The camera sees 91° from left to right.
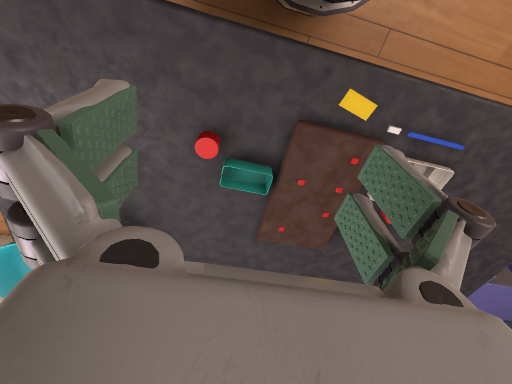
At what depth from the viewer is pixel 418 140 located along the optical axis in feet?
2.284

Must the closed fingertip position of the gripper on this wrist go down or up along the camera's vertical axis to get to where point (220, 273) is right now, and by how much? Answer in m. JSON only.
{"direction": "down", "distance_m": 0.029}

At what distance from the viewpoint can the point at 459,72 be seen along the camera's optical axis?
127.3 cm

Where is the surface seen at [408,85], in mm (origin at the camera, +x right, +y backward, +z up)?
(372, -610, 260)

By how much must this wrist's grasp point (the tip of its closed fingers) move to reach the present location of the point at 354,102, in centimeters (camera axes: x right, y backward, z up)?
(24.8, -49.8, 21.0)

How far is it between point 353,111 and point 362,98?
1.40 inches

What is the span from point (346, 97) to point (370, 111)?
7.8cm

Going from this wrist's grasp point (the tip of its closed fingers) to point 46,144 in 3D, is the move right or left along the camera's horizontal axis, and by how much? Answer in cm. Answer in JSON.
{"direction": "left", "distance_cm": 4.7}

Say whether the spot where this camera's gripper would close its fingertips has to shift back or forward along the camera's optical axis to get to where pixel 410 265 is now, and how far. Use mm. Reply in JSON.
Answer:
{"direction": "back", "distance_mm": 63}

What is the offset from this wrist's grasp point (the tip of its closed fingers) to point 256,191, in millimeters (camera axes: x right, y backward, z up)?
(3, -598, -13)

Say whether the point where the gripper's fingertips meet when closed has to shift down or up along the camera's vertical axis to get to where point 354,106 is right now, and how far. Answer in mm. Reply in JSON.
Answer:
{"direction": "up", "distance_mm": 201}

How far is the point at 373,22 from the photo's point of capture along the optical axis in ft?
3.732

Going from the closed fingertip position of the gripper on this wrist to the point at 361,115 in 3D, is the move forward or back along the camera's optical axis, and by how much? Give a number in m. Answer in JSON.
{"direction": "forward", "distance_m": 0.518}

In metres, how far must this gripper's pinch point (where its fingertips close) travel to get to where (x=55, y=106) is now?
0.080

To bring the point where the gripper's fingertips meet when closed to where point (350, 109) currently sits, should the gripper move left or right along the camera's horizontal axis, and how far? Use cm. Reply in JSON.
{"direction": "right", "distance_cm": 24.2}

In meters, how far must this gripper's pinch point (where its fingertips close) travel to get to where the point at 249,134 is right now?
0.559

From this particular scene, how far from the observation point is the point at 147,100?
0.611 m

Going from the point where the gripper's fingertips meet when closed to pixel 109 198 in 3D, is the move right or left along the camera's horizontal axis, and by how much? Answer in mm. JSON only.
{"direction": "left", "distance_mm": 27}

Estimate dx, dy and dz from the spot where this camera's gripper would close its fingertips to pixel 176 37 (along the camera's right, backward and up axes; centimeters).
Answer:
(-16.9, -40.9, 31.7)

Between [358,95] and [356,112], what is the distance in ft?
0.139
